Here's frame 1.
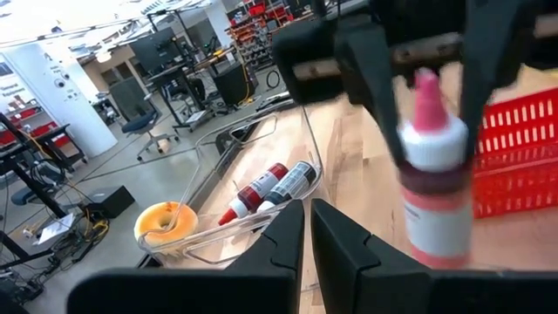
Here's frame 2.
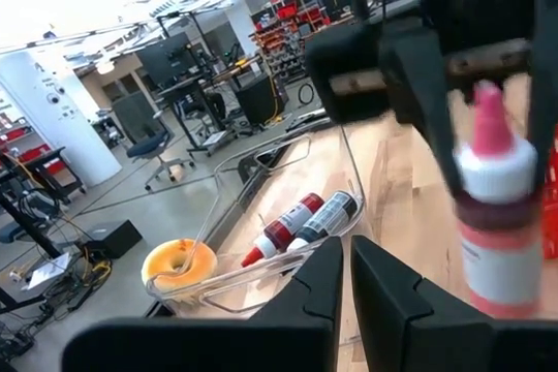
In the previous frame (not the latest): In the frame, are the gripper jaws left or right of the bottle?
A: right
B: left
B
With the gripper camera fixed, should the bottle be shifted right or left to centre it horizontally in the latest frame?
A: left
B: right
A
